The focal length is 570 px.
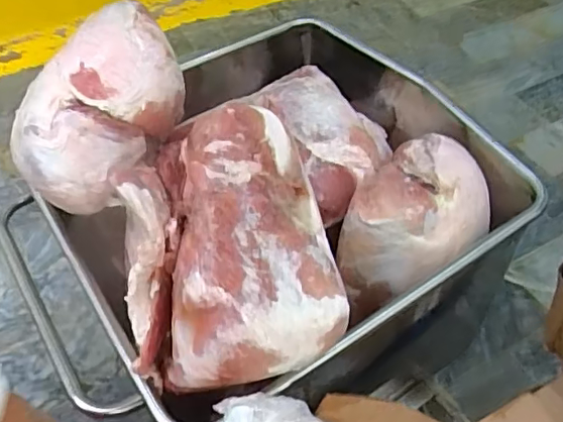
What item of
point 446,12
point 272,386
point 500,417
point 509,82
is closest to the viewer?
point 272,386

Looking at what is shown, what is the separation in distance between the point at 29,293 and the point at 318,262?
45.0 cm

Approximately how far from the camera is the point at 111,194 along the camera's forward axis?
2.468 feet

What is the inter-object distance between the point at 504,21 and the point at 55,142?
2.078 metres

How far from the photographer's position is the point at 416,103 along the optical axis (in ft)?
3.728

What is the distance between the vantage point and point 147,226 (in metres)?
0.631

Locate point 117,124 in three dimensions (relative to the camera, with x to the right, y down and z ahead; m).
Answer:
(-0.208, -0.109, 0.724)

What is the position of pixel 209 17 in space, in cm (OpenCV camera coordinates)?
(-31.1, -83.2, 245.4)

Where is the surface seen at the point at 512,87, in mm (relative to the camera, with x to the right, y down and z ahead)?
(831, -445, 2055)

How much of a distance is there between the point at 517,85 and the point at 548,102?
12.9cm

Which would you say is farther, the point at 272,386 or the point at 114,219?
the point at 114,219

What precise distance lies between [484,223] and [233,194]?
0.444 meters

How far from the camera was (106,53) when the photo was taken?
728 mm

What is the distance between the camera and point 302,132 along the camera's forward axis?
90.7 cm

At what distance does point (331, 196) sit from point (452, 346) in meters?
0.501

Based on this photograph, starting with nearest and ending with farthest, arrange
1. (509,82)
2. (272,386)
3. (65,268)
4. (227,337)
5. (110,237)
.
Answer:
(227,337) → (272,386) → (110,237) → (65,268) → (509,82)

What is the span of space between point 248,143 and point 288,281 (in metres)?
0.167

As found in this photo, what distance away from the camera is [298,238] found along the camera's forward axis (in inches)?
25.32

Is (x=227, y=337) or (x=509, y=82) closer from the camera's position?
(x=227, y=337)

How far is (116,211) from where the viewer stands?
112.6 cm

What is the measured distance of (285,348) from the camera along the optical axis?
61.6cm

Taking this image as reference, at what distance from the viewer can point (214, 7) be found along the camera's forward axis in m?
2.441

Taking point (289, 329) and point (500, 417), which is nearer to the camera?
point (289, 329)
